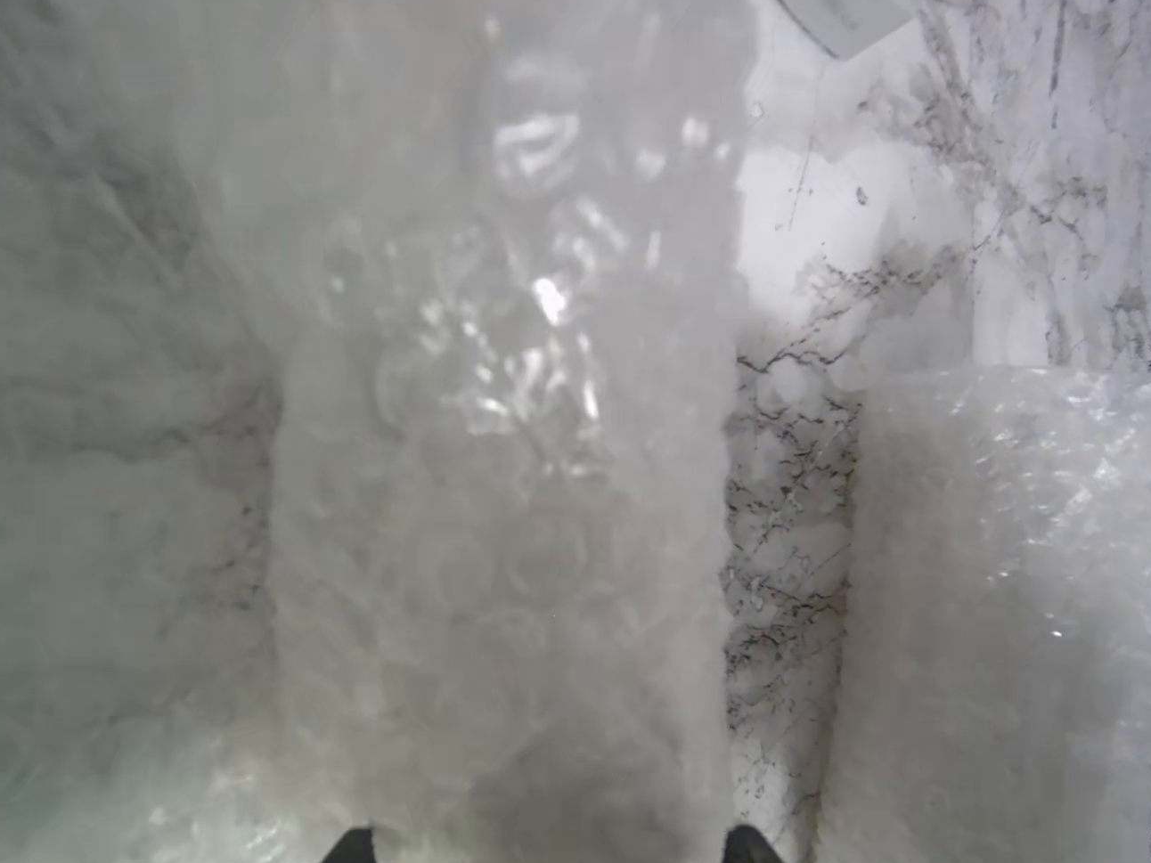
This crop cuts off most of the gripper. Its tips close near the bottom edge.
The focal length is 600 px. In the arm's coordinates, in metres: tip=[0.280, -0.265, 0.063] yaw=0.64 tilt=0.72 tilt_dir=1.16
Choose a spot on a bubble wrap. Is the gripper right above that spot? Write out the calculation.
Bubble wrap: at (1045, 492)
Where the gripper would land: (400, 733)
Gap right in the picture ≈ 0.177 m
Gap up in the picture ≈ 0.045 m
Picture right, in the arm's axes = (cos(yaw), sin(yaw)) = (cos(0.64), sin(0.64)) = (0.802, 0.597)
Picture up, in the arm's axes = (-sin(yaw), cos(yaw)) = (-0.597, 0.802)
Move = gap right × picture right + gap up × picture up = 0.177 × (0.802, 0.597) + 0.045 × (-0.597, 0.802) = (0.115, 0.142) m
New position = tip + move = (0.280, -0.265) + (0.115, 0.142) = (0.395, -0.123) m
Length of the move = √(0.115² + 0.142²) = 0.183 m
Lined up (within 0.02 m)? 0.183 ≥ 0.02, so no
